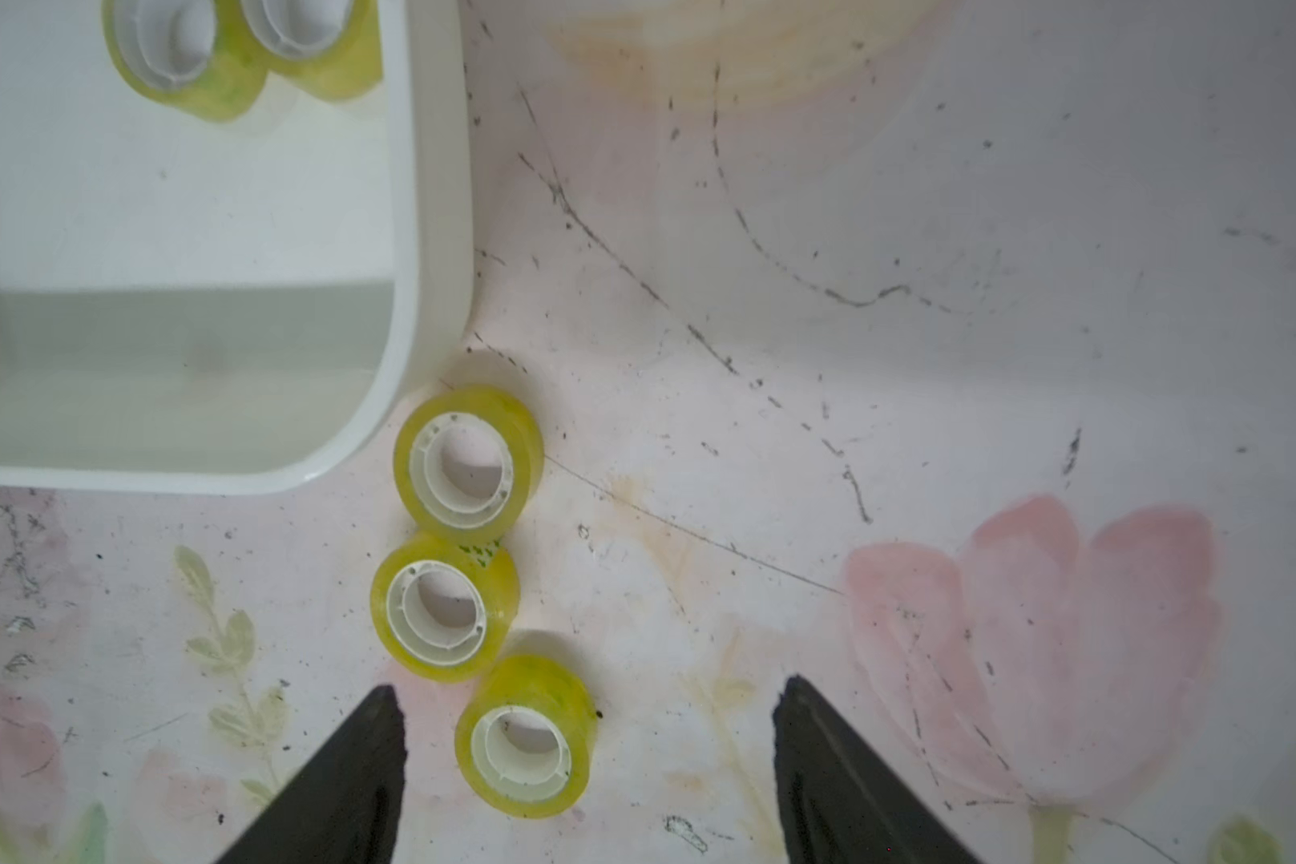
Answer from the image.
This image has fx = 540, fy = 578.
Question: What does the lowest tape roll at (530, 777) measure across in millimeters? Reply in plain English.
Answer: About 47 mm across.

